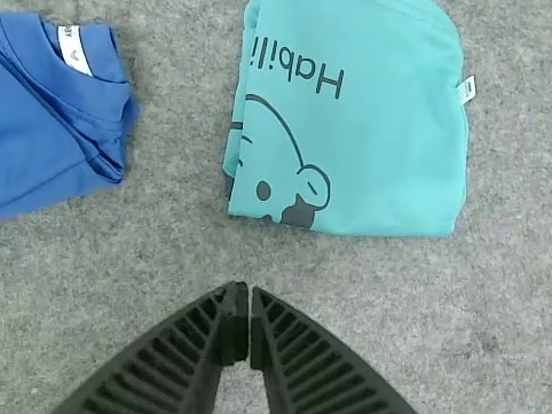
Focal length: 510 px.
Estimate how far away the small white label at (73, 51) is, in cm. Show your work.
True span ~ 2.4 cm
Endpoints: (66, 27), (79, 71)
Apparent span = sqrt((79 - 66)**2 + (71 - 27)**2) = 46 px
Depth = focal length * true span / apparent span = 510 * 2.4 / 46 = 26.6 cm
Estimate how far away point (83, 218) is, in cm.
28.6
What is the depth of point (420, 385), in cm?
33.7
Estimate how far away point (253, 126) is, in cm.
29.7
